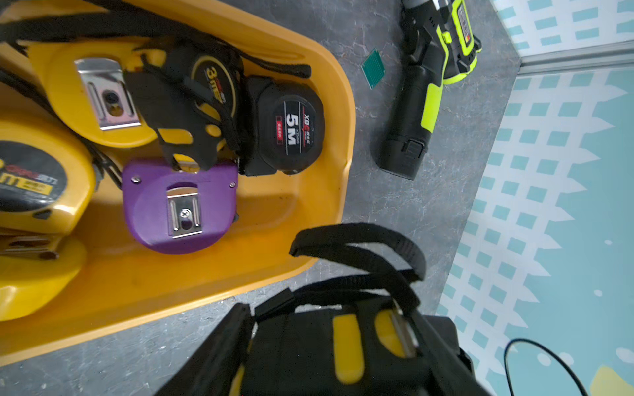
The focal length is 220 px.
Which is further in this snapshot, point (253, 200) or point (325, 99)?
point (253, 200)

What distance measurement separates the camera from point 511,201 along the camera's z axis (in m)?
0.534

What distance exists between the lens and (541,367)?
467 mm

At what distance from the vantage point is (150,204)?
14.7cm

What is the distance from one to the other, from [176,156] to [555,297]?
2.311ft

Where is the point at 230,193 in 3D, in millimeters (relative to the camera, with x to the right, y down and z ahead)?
(-69, 0, 174)

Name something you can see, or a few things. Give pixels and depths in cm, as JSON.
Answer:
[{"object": "storage box", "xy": [338, 144], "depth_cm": 19.3}]

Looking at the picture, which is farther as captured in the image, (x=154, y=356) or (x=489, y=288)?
(x=489, y=288)

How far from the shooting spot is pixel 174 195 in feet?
0.502

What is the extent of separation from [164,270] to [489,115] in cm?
61.5

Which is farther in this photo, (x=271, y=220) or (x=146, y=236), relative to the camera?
(x=271, y=220)

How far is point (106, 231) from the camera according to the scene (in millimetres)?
160

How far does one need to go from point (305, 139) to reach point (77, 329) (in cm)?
17.4

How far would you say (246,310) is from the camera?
9.3 cm

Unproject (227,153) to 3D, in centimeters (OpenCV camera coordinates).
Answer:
(-7.1, -2.9, 17.3)

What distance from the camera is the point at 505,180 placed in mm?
547

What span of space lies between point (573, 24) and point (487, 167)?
28.6 cm

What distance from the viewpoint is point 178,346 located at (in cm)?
21.2
